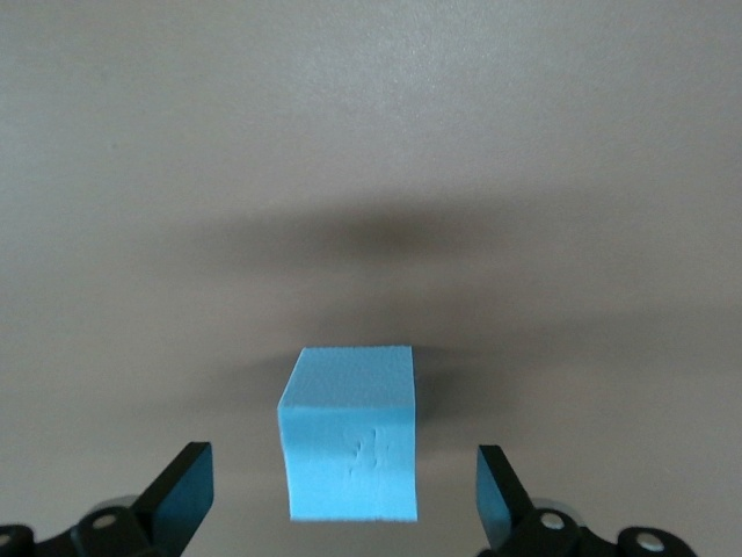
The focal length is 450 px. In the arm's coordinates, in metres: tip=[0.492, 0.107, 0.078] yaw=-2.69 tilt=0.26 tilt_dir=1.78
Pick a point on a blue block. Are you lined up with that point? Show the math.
Blue block: pixel (346, 406)
Where the gripper would land: (355, 399)
Offset right in the picture ~ -0.004 m
Offset up in the picture ~ 0.000 m
Picture right, in the arm's axes = (cos(yaw), sin(yaw)) = (cos(-2.69), sin(-2.69)) = (-0.900, -0.436)
Picture up, in the arm's axes = (-sin(yaw), cos(yaw)) = (0.436, -0.900)
Move = offset right * picture right + offset up * picture up = -0.004 * (-0.900, -0.436) + 0.000 * (0.436, -0.900) = (0.004, 0.002) m
Goal = tip + move = (0.492, 0.107) + (0.004, 0.002) = (0.496, 0.109) m
Length of the move = sqrt(0.004**2 + 0.002**2) = 0.004 m
Lined up (within 0.02 m)? 0.004 < 0.02, so yes
